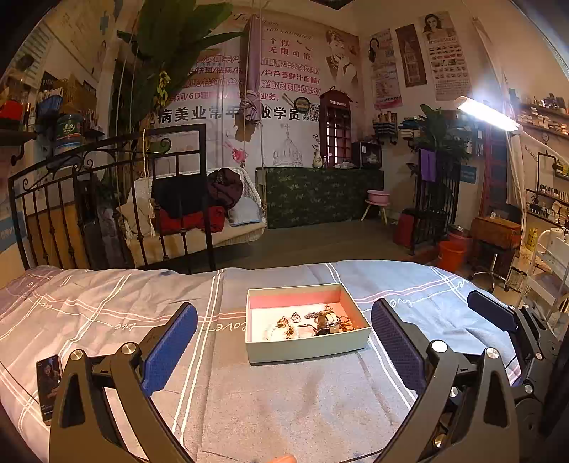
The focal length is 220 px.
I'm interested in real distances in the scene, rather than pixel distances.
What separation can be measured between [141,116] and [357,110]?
3.15 m

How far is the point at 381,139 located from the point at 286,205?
77.75 inches

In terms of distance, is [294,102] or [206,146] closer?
[206,146]

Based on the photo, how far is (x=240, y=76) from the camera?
88.66 inches

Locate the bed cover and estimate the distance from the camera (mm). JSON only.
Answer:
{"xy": [285, 410], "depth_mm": 221}

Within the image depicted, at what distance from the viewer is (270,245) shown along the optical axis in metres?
2.20

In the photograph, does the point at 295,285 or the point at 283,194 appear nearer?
the point at 295,285

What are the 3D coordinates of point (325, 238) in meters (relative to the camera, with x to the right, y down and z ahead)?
(0.444, -0.017, 2.348)

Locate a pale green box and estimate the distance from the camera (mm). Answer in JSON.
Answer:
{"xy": [309, 344], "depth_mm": 301}

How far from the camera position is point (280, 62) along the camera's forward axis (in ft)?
7.76

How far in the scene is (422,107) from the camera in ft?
5.95

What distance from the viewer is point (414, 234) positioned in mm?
1808

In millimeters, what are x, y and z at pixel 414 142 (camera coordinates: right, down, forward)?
(1737, -1302, 2326)

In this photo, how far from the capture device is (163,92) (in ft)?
4.95

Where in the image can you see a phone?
[50, 385]

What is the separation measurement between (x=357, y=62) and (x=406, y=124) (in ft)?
5.39

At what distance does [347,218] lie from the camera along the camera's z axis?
3002mm

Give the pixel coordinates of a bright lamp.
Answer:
[487,114]

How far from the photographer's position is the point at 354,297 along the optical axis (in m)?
0.47

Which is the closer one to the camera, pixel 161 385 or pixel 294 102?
pixel 161 385

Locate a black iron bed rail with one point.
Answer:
[207, 196]

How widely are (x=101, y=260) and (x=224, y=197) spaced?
107.7cm
